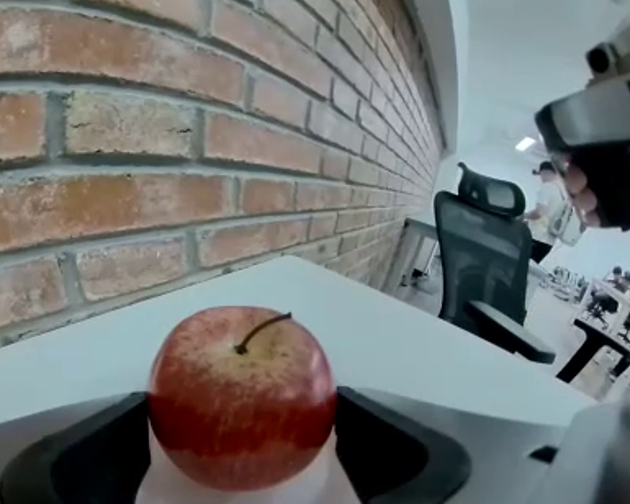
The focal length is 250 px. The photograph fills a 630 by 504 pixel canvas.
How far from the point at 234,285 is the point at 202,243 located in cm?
6.2

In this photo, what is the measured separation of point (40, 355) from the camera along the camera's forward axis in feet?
0.30

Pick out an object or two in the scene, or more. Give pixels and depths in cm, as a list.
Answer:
- apple [243,398]: 7.3 cm

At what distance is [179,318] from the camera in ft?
0.61

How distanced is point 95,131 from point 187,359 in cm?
16.9

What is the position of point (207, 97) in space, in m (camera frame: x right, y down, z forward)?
(-0.090, -0.146, 0.195)

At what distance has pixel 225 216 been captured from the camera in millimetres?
259

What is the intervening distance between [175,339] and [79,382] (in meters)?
0.10

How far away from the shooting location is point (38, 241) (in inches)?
3.94

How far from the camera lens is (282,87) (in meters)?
0.28

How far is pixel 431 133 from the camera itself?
1477mm

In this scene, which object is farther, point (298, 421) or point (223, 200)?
point (223, 200)

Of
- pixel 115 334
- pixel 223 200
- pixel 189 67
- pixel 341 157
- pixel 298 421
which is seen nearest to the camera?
pixel 298 421

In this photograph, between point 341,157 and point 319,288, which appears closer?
point 319,288

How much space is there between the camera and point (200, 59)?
17.6 cm

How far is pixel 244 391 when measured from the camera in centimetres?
7.5

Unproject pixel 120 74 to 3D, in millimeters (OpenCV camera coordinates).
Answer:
(-128, -136, 123)

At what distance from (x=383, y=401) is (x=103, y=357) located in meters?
0.17
